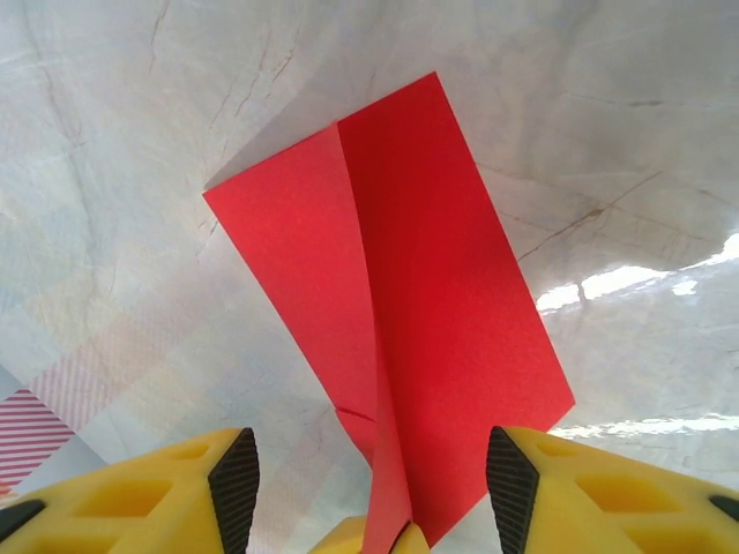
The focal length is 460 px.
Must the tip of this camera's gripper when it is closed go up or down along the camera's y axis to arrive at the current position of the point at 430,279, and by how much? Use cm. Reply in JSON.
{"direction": "up", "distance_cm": 3.5}

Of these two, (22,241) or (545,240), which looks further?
(22,241)

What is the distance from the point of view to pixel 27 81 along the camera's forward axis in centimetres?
17.1

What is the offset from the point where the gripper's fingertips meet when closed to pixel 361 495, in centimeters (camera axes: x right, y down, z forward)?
(-0.3, 8.1, 14.9)

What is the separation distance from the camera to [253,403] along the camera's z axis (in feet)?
0.789

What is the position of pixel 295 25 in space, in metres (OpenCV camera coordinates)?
(-0.016, -0.060, 0.106)

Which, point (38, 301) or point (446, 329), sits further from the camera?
point (38, 301)

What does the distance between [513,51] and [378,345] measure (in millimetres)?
92

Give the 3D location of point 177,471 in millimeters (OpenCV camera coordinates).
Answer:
(-30, 31, 72)

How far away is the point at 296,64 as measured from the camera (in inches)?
4.41

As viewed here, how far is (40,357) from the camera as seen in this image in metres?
0.405

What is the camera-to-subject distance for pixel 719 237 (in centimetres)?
8.9

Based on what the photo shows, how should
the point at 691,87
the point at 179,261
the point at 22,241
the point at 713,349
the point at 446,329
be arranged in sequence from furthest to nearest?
the point at 22,241
the point at 179,261
the point at 446,329
the point at 713,349
the point at 691,87

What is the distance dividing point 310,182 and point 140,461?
0.274 feet

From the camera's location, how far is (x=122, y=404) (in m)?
0.363

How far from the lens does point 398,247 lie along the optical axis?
124mm

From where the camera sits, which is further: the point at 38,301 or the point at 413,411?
the point at 38,301

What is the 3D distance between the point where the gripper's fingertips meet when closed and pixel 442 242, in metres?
0.054

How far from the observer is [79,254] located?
0.238m

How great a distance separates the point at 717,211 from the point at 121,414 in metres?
0.425

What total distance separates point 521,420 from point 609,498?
0.229 ft

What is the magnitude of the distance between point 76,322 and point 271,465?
16.3 centimetres

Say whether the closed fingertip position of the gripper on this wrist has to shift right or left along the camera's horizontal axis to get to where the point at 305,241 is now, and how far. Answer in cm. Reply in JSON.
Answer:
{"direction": "left", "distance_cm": 2.0}

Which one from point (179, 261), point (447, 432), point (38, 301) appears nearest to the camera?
point (447, 432)

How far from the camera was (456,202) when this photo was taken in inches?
4.36

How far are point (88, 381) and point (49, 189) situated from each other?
0.220 meters

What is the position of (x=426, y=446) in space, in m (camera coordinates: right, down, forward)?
(0.022, 0.059, 0.160)
